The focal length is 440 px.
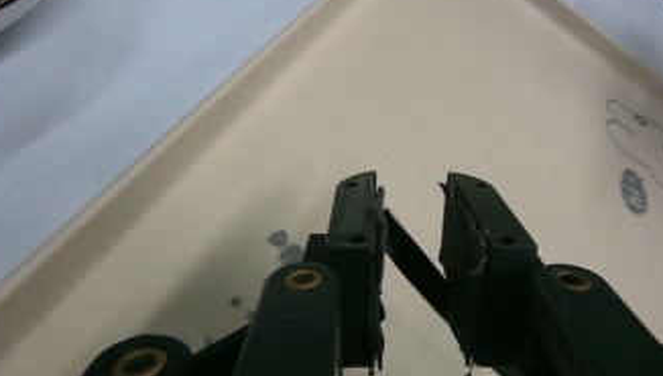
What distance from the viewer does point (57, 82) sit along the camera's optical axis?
0.454ft

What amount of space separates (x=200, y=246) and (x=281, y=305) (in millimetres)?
67

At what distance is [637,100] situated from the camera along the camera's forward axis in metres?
0.27

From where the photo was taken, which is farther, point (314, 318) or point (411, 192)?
point (411, 192)

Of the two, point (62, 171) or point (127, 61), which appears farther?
point (127, 61)

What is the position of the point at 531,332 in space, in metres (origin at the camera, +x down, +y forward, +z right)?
(0.024, 0.069, 0.033)

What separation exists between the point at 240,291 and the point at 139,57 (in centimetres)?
8.7

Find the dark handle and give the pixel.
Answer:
[407,255]

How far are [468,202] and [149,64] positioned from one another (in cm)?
11.9

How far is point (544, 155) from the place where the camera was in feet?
0.68

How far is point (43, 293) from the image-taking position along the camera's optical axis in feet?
0.34

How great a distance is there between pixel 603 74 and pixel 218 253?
0.27 m

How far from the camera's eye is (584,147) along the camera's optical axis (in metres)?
0.22

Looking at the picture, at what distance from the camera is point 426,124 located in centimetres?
18.5

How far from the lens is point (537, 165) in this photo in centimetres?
20.0

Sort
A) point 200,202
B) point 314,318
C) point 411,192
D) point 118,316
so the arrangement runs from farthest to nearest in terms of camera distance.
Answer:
point 411,192, point 200,202, point 118,316, point 314,318

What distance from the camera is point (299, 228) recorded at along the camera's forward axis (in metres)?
0.14

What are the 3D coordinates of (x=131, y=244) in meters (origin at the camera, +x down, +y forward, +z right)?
(0.015, 0.118, -0.051)
